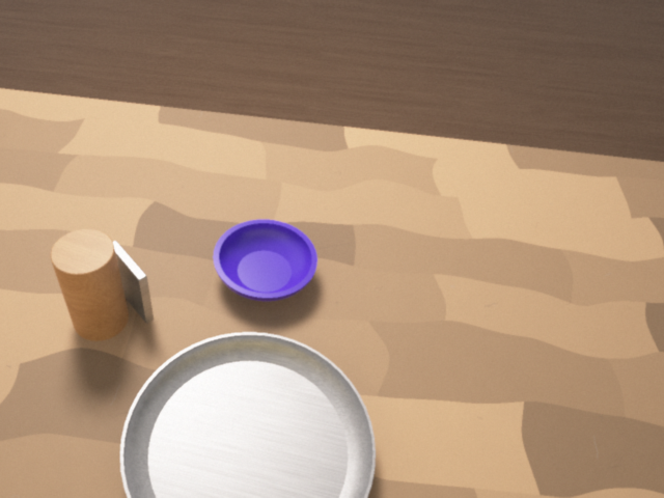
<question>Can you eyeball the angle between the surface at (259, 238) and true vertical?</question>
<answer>47°.</answer>
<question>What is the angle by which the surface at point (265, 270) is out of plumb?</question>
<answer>90°.</answer>
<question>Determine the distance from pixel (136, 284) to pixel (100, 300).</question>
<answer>3 cm.</answer>
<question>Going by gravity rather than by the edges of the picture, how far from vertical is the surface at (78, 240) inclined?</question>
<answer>90°.</answer>
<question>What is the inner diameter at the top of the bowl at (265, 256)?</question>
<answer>8 cm.</answer>
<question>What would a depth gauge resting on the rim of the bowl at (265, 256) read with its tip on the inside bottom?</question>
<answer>2 cm.</answer>
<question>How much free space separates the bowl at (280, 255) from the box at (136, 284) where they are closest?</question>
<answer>6 cm.</answer>
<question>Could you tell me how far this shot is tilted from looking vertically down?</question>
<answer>43°.</answer>
